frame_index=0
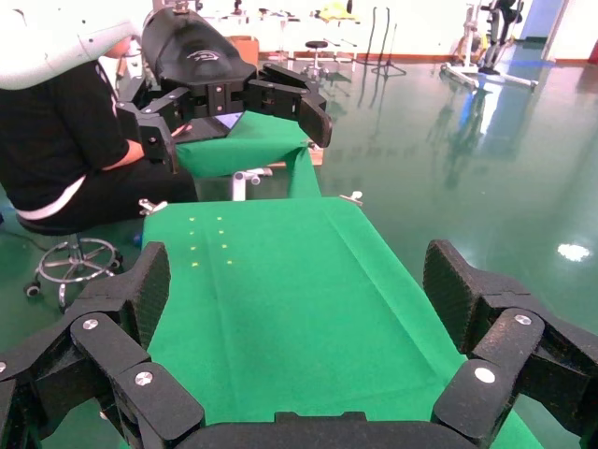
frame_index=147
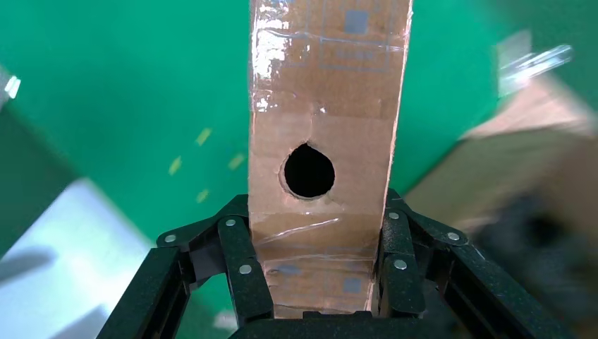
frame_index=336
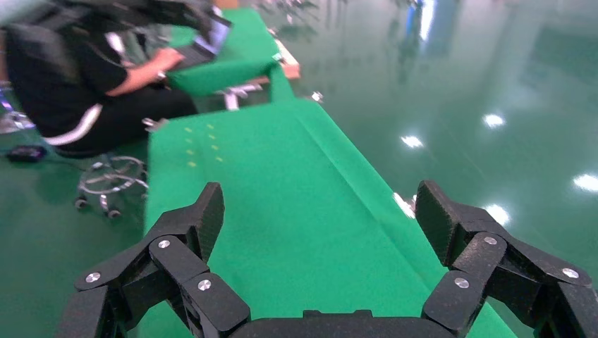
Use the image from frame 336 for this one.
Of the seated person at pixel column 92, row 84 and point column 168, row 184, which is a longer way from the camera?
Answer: the seated person at pixel column 92, row 84
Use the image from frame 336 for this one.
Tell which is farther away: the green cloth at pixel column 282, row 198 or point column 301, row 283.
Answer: the green cloth at pixel column 282, row 198
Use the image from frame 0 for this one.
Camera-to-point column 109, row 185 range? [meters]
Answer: 1.24 m
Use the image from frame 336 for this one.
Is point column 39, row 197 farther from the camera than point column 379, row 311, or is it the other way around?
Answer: point column 39, row 197
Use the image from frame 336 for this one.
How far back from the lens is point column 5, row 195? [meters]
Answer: 1.55 m
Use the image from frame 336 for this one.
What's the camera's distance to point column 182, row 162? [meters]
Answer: 0.86 m
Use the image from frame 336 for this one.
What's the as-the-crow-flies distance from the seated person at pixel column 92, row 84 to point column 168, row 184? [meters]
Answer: 0.62 m
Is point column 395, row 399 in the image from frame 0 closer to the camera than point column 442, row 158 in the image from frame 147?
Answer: no
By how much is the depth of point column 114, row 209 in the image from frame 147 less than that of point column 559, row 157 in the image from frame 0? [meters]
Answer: 2.41 m
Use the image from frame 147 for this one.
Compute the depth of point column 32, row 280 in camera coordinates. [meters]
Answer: 0.54 m
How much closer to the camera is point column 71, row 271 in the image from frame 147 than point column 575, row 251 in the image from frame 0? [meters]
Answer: 1.47 m
